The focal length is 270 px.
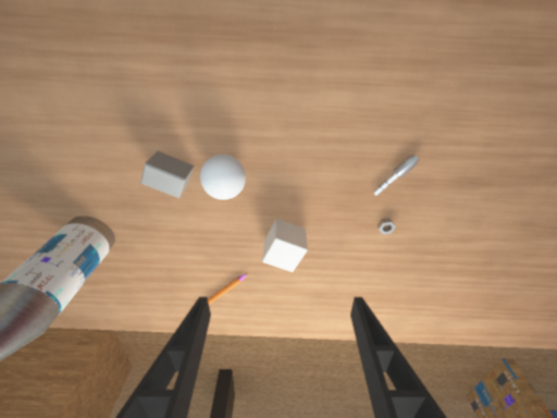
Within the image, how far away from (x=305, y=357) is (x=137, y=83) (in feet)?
5.824

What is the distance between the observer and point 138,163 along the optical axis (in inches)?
10.90

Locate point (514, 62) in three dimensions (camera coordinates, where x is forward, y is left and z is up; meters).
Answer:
(0.220, -0.193, 0.120)

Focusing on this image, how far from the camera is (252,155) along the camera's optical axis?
0.883 feet

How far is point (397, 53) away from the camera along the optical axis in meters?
0.218

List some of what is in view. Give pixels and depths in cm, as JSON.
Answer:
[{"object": "pen", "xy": [226, 289], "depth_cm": 37.1}, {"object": "nut", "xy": [386, 229], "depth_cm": 31.3}, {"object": "bottle", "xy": [50, 281], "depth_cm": 24.6}, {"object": "plug", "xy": [398, 171], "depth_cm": 26.5}, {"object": "ball", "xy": [222, 176], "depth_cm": 23.8}, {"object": "block", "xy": [284, 245], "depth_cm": 28.5}]

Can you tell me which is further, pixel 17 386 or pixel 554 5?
pixel 17 386

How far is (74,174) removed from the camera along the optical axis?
0.937 ft

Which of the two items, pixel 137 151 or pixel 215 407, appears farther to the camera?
pixel 215 407

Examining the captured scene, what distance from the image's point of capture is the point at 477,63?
0.725ft

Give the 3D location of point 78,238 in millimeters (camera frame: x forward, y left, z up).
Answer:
(288, 214, -32)

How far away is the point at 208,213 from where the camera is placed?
1.018 feet

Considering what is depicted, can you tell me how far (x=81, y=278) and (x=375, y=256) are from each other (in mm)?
333

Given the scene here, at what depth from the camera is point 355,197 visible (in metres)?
0.294

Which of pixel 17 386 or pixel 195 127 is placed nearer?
pixel 195 127

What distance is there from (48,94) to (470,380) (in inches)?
96.68

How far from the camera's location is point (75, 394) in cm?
124.7

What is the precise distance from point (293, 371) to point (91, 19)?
1978mm
